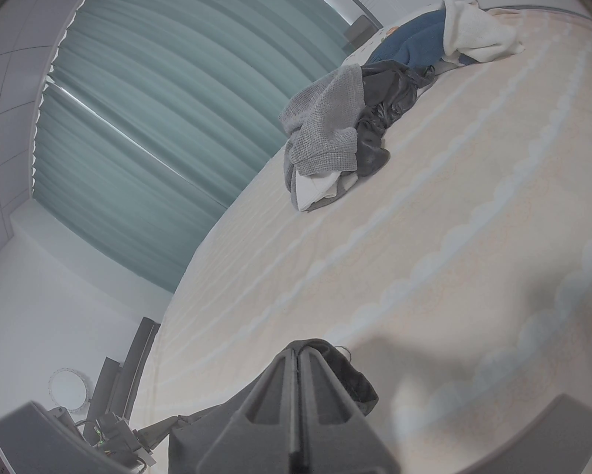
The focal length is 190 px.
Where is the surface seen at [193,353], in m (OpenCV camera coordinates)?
(-0.220, 0.244, 0.334)

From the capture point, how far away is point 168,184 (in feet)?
4.79

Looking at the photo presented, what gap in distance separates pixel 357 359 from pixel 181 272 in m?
2.43

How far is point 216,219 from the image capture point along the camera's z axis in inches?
67.12

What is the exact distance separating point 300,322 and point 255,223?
37.4 cm

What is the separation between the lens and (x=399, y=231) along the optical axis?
15.2 centimetres

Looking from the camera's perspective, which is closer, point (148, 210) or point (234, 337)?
point (234, 337)

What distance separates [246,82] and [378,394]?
1585 mm

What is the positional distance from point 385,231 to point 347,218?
0.06 metres

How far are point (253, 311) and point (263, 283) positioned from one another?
0.04m

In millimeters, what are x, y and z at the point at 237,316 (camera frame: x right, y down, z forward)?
(-94, 125, 282)

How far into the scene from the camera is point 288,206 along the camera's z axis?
0.39 m

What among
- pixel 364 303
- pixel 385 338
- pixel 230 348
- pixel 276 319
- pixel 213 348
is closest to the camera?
pixel 385 338

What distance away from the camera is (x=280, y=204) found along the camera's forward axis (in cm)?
43.1

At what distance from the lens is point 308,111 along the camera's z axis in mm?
264

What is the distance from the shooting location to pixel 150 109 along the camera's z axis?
3.540 ft

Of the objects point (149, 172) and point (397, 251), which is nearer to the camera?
point (397, 251)

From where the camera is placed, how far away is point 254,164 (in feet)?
4.75

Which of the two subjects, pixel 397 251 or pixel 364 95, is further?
pixel 364 95

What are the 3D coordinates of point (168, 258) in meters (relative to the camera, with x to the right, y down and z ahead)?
(-1.457, 0.221, 1.928)

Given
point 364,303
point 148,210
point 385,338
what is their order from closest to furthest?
point 385,338, point 364,303, point 148,210

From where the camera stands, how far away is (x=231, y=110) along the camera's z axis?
1198 mm
